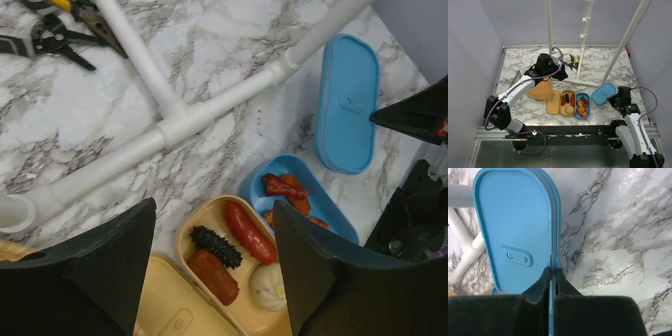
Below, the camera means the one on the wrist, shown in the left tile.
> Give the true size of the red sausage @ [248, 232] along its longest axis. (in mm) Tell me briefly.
Maybe 93 millimeters.
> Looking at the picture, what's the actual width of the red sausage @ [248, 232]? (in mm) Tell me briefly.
Something like 28 millimeters.
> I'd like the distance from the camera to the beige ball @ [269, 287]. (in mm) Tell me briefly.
Somewhere near 329 millimeters.
